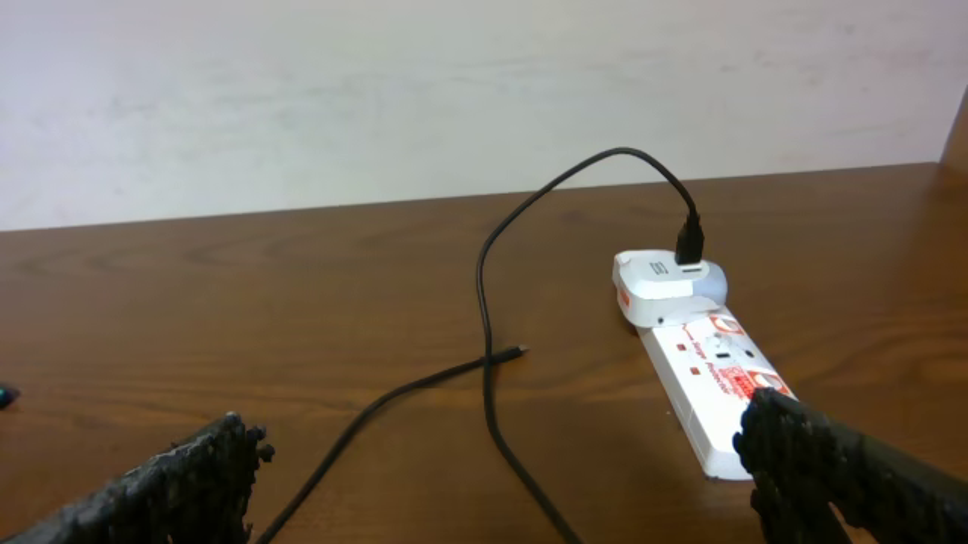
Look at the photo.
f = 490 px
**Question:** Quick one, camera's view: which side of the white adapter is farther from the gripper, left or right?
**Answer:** right

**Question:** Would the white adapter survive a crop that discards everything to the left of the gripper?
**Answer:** yes

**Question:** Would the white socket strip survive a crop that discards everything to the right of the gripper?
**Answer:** no

